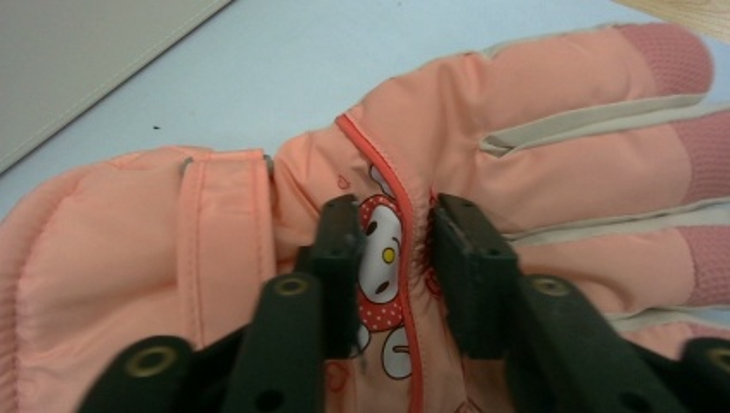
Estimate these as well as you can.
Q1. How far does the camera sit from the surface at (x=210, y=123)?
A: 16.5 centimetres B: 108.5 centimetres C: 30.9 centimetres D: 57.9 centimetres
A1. A

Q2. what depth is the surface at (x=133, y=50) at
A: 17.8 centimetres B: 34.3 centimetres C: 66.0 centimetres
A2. A

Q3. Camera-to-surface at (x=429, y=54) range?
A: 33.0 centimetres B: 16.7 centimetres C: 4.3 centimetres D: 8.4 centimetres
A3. B

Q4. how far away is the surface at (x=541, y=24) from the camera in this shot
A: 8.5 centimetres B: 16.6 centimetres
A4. B

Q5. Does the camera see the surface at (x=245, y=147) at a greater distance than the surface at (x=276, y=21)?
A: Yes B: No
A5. B

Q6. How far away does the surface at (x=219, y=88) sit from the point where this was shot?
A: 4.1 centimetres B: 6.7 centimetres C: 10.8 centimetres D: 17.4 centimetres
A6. D

